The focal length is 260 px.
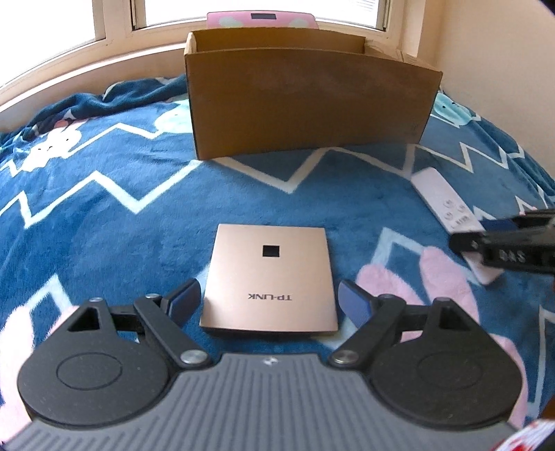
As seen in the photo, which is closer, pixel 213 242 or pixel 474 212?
pixel 213 242

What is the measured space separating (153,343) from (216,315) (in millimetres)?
82

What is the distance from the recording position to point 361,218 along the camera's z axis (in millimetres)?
231

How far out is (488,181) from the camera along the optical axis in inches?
11.66

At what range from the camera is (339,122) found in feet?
0.966

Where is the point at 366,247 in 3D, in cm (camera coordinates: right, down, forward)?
(8.2, 2.4, 20.7)

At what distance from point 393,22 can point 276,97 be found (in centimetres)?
66.8

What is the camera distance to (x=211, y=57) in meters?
0.203

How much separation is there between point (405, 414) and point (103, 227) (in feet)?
0.853

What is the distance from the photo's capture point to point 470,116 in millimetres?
448

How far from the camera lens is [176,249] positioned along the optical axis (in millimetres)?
199

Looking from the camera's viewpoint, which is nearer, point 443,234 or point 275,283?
point 275,283

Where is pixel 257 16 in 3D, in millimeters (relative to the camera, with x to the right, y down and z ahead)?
(-29, -468, 460)

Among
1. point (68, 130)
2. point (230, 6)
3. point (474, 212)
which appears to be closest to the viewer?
point (474, 212)

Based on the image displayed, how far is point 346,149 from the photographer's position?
318mm

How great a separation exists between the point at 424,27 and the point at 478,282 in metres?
0.735

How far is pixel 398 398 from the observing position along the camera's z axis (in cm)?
4.2

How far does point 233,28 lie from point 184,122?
18.4 cm

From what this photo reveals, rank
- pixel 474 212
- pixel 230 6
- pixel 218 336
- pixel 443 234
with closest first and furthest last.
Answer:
pixel 218 336, pixel 443 234, pixel 474 212, pixel 230 6

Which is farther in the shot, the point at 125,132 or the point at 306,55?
the point at 125,132

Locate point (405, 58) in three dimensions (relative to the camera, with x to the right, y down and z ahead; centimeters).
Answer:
(22.1, -26.3, 31.8)

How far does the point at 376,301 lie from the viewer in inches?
3.88

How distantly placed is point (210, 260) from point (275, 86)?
0.183 meters
